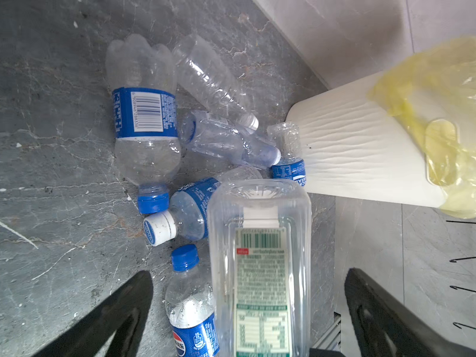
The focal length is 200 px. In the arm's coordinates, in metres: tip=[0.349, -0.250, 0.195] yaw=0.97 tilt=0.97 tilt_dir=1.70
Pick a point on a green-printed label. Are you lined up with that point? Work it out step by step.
Green-printed label: at (263, 332)
Where the gripper would land, going straight down: (123, 234)
Gap right in the image ≈ 0.015 m
Gap up in the image ≈ -0.027 m
Image right, in the arm's axes = (cos(yaw), sin(yaw)) = (cos(0.97), sin(0.97)) = (0.565, 0.825)
Image up, in the arm's axes = (-sin(yaw), cos(yaw)) = (-0.825, 0.565)
Move = gap right * image right + gap up * image up = 0.015 * (0.565, 0.825) + (-0.027) * (-0.825, 0.565) = (0.031, -0.003) m
Goal = tip + move = (0.349, -0.250) + (0.031, -0.003) = (0.380, -0.253) m
Length of the move = sqrt(0.031^2 + (-0.003)^2) = 0.031 m
Lined up (within 0.02 m)? 0.031 >= 0.02, so no
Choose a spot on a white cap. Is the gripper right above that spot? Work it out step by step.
White cap: at (159, 228)
Where the gripper would land, going straight down: (123, 234)
Gap right in the image ≈ 0.019 m
Gap up in the image ≈ 0.008 m
Image right, in the arm's axes = (cos(yaw), sin(yaw)) = (cos(0.97), sin(0.97)) = (0.565, 0.825)
Image up, in the arm's axes = (-sin(yaw), cos(yaw)) = (-0.825, 0.565)
Move = gap right * image right + gap up * image up = 0.019 * (0.565, 0.825) + 0.008 * (-0.825, 0.565) = (0.004, 0.020) m
Goal = tip + move = (0.349, -0.250) + (0.004, 0.020) = (0.353, -0.230) m
Length of the move = sqrt(0.004^2 + 0.020^2) = 0.02040 m
Lined up (within 0.02 m)? 0.02040 >= 0.02, so no
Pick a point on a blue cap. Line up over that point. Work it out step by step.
Blue cap: at (183, 255)
Where the gripper would land, going straight down: (123, 234)
Gap right in the image ≈ 0.053 m
Gap up in the image ≈ -0.027 m
Image right, in the arm's axes = (cos(yaw), sin(yaw)) = (cos(0.97), sin(0.97)) = (0.565, 0.825)
Image up, in the arm's axes = (-sin(yaw), cos(yaw)) = (-0.825, 0.565)
Move = gap right * image right + gap up * image up = 0.053 * (0.565, 0.825) + (-0.027) * (-0.825, 0.565) = (0.052, 0.028) m
Goal = tip + move = (0.349, -0.250) + (0.052, 0.028) = (0.401, -0.222) m
Length of the move = sqrt(0.052^2 + 0.028^2) = 0.059 m
Lined up to begin with (within 0.02 m)? 0.059 >= 0.02, so no
